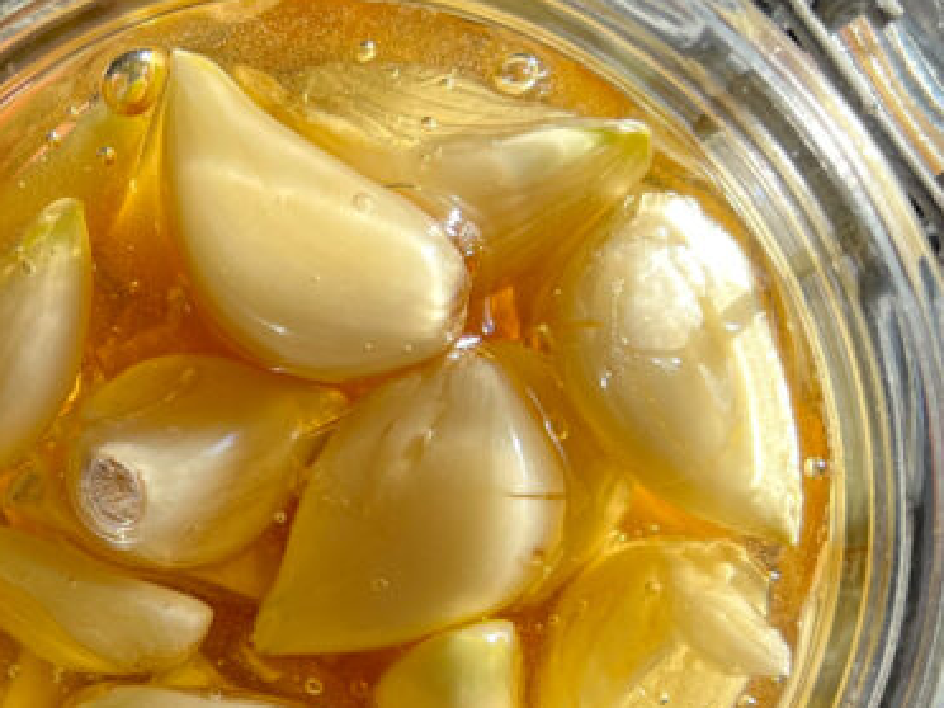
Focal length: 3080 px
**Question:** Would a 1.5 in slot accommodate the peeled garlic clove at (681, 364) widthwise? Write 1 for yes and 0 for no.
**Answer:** 1

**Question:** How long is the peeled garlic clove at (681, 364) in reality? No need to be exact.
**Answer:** 1 in.

